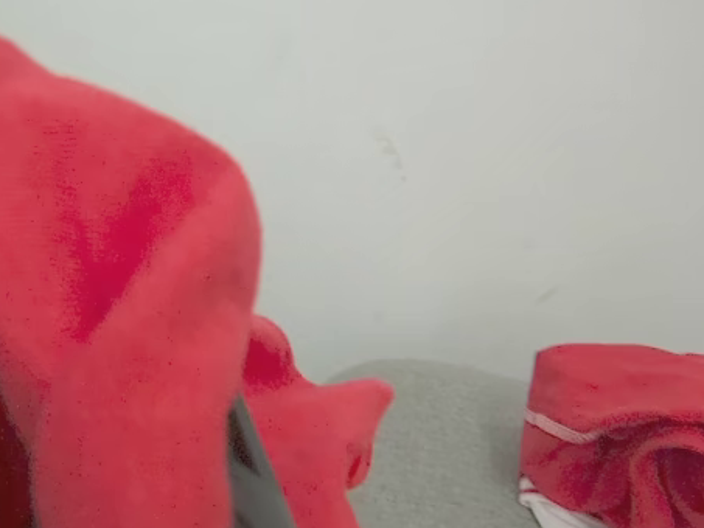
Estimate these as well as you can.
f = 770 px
depth at the surface at (x=480, y=345)	0.71m
the surface at (x=477, y=44) to the surface at (x=583, y=263) dist	0.20m
camera range to the surface at (x=583, y=263)	0.66m
the surface at (x=597, y=426) compared to the surface at (x=477, y=44), nearer	The surface at (x=597, y=426)
